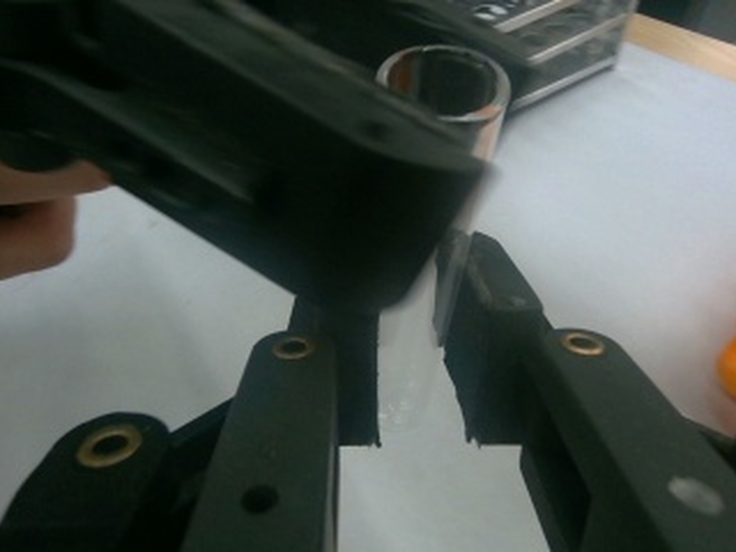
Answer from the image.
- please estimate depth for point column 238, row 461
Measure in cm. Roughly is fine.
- About 5 cm
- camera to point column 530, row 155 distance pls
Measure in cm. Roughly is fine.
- About 31 cm
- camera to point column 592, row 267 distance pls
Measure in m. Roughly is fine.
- About 0.25 m
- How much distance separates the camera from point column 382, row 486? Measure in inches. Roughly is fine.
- About 7 in
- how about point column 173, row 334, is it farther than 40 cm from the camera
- No
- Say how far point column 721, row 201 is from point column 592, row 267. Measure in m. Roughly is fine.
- About 0.10 m
